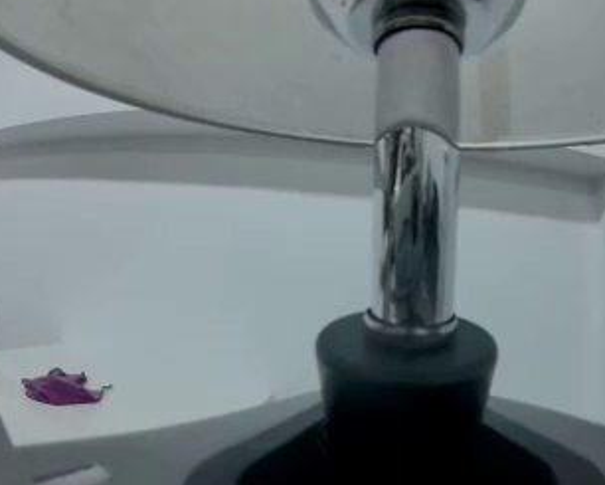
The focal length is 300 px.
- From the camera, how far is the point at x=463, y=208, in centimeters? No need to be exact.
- 71cm
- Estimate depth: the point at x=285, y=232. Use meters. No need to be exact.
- 0.80m
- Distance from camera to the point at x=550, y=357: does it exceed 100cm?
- no
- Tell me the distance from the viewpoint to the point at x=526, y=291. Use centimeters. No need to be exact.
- 64cm
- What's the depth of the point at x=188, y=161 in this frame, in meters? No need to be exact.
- 0.91m
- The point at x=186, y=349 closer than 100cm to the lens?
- yes
